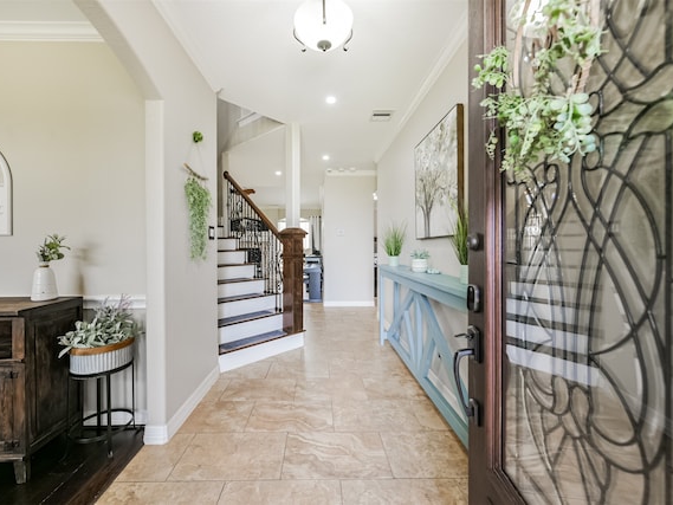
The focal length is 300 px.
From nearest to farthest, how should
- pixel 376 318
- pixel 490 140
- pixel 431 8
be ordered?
pixel 490 140 < pixel 431 8 < pixel 376 318

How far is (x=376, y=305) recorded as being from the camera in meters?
6.20

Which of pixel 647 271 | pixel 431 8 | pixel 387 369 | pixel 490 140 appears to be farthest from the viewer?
pixel 387 369

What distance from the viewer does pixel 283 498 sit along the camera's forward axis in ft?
4.67

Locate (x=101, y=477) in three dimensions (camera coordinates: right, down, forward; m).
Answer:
(-1.24, 1.18, 1.55)

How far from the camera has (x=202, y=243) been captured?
7.56 feet

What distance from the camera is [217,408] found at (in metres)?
2.21

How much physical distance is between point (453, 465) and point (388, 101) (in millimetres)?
3006

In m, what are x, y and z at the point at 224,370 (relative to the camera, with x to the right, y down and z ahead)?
(-1.07, 1.12, 2.85)

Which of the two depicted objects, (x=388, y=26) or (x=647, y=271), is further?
(x=388, y=26)

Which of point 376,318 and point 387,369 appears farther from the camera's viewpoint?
point 376,318

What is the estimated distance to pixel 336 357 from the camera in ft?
10.7

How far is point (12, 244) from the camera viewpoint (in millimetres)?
1879

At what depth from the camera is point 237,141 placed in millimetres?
4196

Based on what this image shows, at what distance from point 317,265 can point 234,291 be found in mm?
3851

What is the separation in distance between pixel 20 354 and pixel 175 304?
29.6 inches

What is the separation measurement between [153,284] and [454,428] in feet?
6.71

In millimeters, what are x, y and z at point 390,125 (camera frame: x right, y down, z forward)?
(648, -1525, 3700)

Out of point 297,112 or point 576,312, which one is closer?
point 576,312

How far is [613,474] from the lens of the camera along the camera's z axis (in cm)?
62

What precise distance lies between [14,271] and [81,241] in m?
0.44

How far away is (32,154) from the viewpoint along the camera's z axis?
190 cm

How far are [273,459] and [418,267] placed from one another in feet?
5.90
